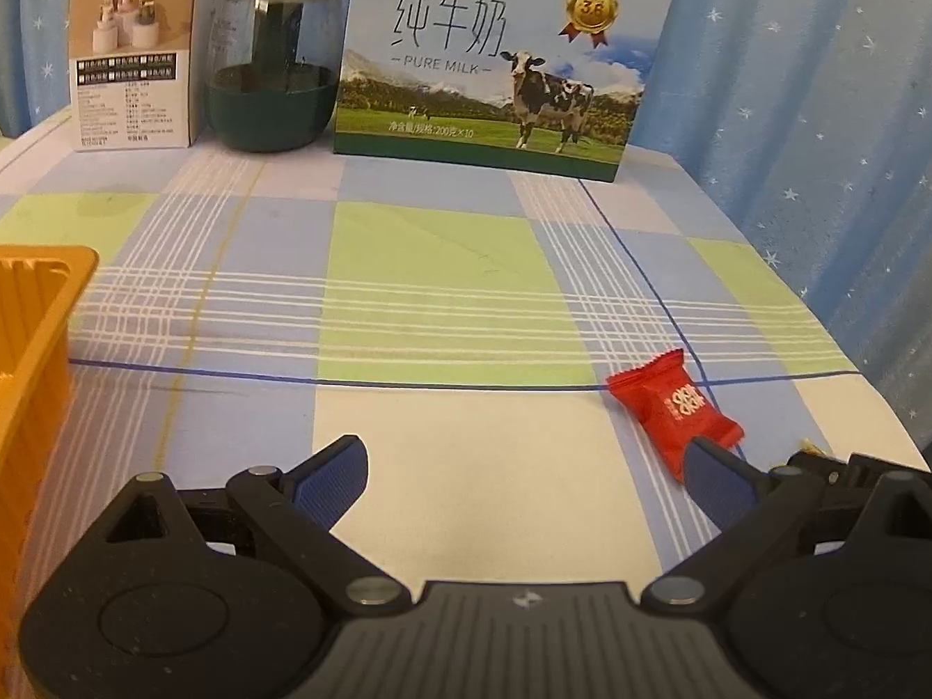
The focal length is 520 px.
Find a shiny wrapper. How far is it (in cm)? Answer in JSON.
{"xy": [673, 415], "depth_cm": 24.8}
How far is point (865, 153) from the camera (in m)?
0.625
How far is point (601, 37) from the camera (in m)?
0.409
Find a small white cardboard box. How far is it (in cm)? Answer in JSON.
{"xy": [143, 55], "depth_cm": 31.4}
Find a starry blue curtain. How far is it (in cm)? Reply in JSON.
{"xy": [887, 119], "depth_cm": 58.9}
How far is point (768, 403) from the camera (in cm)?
30.1
